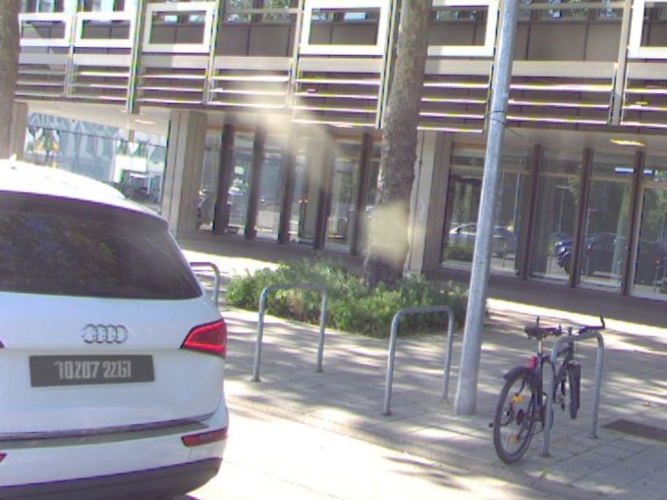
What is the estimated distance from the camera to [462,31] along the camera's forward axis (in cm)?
1944

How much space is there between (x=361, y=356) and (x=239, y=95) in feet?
39.4

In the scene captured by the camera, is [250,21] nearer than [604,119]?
No

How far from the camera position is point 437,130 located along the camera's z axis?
18369 millimetres

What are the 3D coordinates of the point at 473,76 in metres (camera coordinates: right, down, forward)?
(2.64, -3.14, 17.94)

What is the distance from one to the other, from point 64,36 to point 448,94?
11043mm

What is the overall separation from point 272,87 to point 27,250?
18594 millimetres

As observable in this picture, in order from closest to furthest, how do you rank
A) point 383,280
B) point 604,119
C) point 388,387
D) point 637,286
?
point 388,387, point 383,280, point 604,119, point 637,286

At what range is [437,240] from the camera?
2062 centimetres

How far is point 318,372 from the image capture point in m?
9.65

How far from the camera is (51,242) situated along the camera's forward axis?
428 cm

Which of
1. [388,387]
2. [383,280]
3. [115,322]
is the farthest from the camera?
[383,280]

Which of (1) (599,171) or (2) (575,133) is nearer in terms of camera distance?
(2) (575,133)

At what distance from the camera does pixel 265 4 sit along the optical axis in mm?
25182

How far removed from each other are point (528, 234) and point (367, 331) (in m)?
10.0

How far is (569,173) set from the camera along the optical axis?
25421mm

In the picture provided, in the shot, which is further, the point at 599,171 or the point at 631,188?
the point at 599,171

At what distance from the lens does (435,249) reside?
67.5 feet

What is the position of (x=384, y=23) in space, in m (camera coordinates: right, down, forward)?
(1.05, -4.34, 19.32)

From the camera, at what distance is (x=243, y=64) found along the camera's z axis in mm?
21831

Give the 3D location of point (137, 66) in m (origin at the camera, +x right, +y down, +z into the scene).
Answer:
(-4.49, -4.18, 23.97)

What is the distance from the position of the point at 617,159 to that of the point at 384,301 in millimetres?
10864

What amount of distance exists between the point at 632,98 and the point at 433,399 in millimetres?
10025
